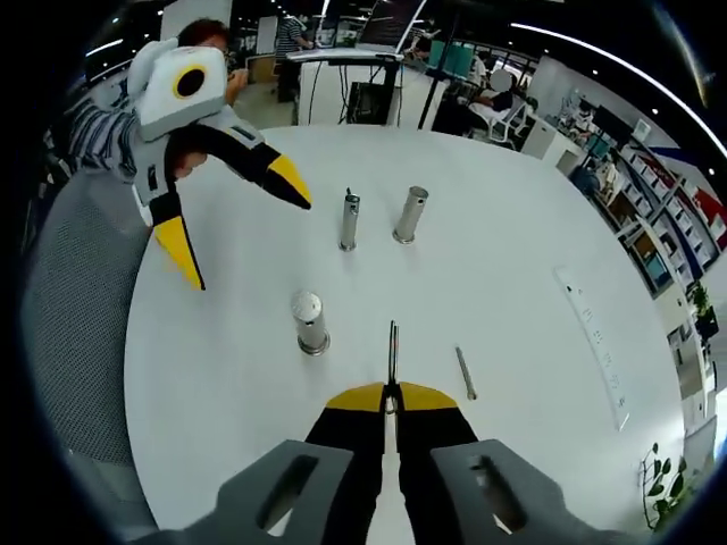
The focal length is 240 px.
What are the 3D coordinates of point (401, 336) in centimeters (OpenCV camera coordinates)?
(2.0, 5.1, 20.3)

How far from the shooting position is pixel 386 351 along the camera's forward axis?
193 mm

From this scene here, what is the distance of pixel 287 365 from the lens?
0.560 feet

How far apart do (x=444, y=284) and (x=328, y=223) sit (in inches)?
5.66

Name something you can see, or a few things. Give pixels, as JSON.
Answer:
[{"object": "cotter pin", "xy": [392, 351]}]

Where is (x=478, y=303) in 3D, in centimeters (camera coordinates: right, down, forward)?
(10.6, 2.8, 23.8)

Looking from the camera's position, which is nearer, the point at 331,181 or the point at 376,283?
the point at 376,283

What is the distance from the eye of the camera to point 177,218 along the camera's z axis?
116mm

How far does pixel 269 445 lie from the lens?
0.430 ft

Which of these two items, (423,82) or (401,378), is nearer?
(401,378)

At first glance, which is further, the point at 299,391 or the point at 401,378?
the point at 401,378

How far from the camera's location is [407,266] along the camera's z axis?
0.249 metres

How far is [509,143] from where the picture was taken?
2.580 m

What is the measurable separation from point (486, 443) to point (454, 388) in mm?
144

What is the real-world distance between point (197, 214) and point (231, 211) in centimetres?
5.4

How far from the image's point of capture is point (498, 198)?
0.380 metres

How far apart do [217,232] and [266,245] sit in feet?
0.232

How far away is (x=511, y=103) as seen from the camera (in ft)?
5.194
